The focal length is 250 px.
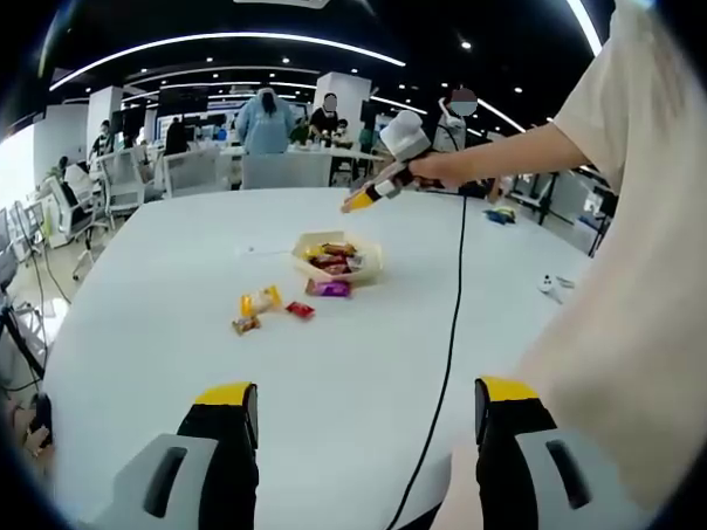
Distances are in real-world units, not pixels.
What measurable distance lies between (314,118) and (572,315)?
11.092 feet

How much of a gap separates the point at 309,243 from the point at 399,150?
32.6 cm

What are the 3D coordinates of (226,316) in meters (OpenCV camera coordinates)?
(-0.211, 0.084, 0.368)

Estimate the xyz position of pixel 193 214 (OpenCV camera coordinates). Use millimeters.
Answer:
(-549, -173, 714)

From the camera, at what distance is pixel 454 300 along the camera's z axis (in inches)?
19.65

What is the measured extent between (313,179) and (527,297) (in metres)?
1.174

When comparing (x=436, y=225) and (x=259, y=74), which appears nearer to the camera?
(x=436, y=225)

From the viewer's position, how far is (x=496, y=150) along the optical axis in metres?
0.291

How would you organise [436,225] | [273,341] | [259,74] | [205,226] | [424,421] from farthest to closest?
[259,74], [436,225], [205,226], [273,341], [424,421]

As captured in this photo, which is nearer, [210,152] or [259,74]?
[210,152]

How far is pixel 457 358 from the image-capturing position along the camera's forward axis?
1.168 ft

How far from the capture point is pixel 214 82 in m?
4.240

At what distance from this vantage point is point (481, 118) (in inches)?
189.34

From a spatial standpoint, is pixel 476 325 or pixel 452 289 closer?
pixel 476 325

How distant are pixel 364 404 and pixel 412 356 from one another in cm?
11.6

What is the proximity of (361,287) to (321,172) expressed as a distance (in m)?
1.028

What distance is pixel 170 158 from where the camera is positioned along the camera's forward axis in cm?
127.8

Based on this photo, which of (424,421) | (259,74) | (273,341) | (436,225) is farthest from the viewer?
(259,74)

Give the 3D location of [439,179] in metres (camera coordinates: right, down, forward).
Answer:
(0.142, -0.143, 0.379)

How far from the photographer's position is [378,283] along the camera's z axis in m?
0.515

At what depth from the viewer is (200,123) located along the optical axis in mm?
4775

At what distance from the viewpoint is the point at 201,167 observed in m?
1.509

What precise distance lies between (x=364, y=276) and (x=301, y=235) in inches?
7.62
